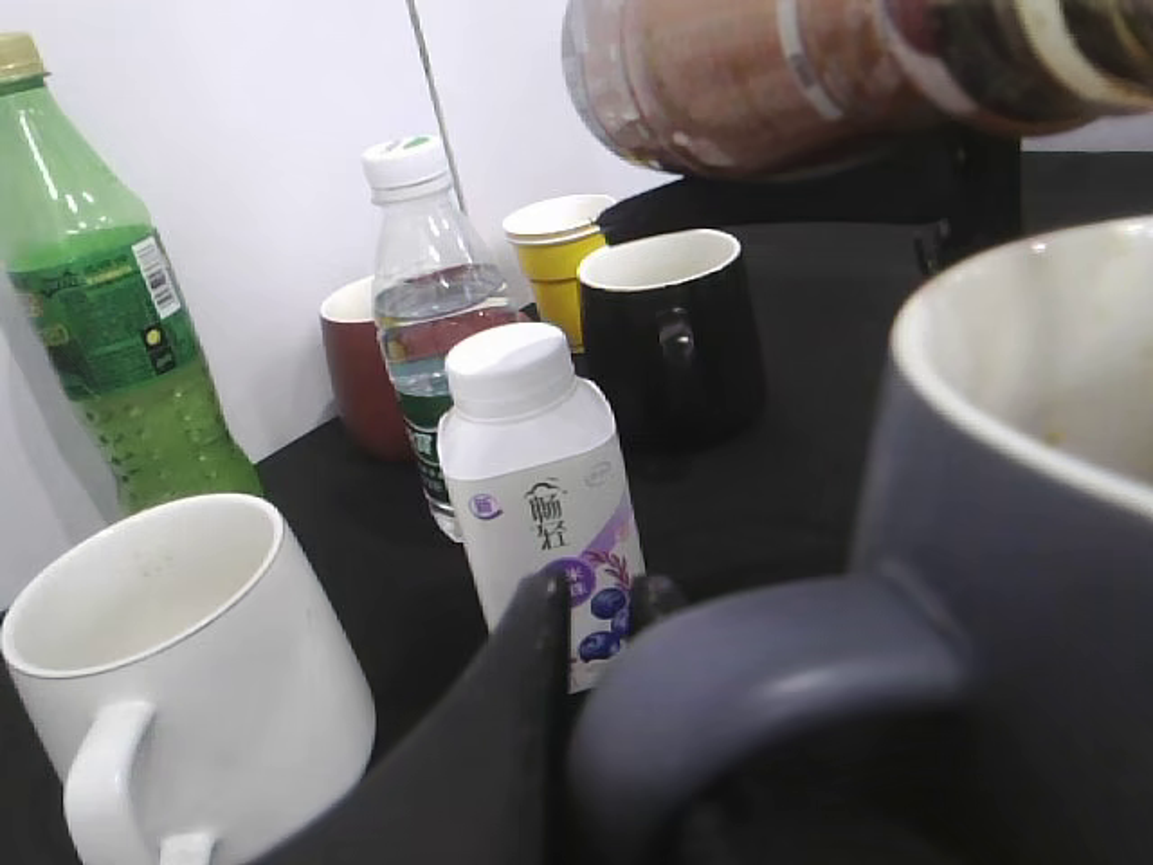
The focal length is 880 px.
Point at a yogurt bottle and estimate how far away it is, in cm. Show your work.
Position in the image: (541, 503)
Edge pixels: (460, 531), (627, 485)
Size in pixels = sqrt((627 - 460)**2 + (531 - 485)**2) = 173 px
Physical size ~ 5.3 cm
Depth = focal length * physical size / size in pixels = 880 * 5.3 / 173 = 27.0 cm
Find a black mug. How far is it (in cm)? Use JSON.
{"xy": [678, 323], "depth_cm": 38.8}
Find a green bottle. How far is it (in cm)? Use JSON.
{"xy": [108, 309], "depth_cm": 35.4}
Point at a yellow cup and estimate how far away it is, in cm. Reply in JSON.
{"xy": [559, 245], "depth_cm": 50.5}
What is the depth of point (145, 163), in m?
0.427
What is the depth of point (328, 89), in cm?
50.0
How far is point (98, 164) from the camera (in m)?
0.360
